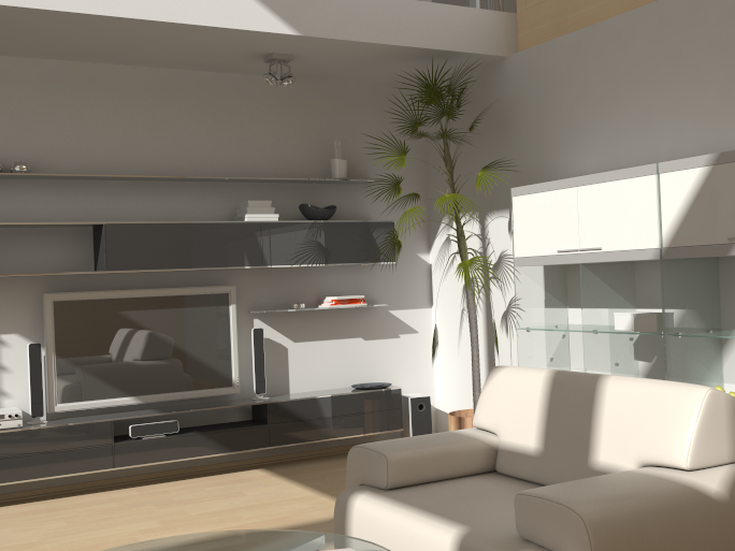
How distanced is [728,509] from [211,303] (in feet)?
13.7

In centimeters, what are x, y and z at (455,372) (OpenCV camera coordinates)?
(65, 72, 706)

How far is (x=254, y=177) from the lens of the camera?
6.46 metres

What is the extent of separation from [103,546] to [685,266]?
3.18 m

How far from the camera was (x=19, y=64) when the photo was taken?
598 cm

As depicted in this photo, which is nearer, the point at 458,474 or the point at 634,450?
the point at 634,450

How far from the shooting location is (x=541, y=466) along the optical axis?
3593 mm

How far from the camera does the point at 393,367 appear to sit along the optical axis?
7.15 metres

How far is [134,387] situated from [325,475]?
1.34 metres

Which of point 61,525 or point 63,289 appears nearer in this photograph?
point 61,525

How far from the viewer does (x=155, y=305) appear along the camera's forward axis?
6.24 m

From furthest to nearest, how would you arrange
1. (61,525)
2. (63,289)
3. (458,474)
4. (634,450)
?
1. (63,289)
2. (61,525)
3. (458,474)
4. (634,450)

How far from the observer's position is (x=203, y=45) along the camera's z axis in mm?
5825

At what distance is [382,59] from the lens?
633cm

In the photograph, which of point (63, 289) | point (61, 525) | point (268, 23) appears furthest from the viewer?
point (63, 289)

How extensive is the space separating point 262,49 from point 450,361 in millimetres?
2664

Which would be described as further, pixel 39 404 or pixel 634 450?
pixel 39 404

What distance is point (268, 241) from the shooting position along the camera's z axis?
20.9 feet

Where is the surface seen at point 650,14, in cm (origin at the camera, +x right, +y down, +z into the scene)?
(156, -144, 518)

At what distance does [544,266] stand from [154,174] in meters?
2.62

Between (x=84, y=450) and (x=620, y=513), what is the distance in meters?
3.94

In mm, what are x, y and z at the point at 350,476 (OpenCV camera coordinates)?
(-67, 827, 3933)

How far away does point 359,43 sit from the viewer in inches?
232
